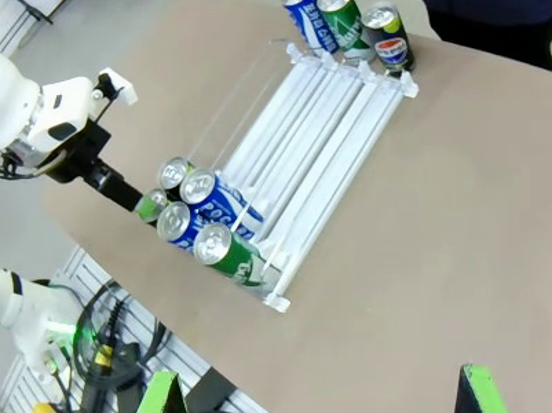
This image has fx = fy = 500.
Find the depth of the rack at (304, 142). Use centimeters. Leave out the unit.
75.3

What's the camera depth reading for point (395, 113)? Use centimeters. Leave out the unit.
70.5

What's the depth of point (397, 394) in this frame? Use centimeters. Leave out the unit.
54.8

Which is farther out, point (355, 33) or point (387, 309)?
point (355, 33)

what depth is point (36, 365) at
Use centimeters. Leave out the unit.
96.4

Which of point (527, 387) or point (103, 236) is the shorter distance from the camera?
point (527, 387)

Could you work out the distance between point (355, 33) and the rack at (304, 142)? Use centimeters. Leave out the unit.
18.2

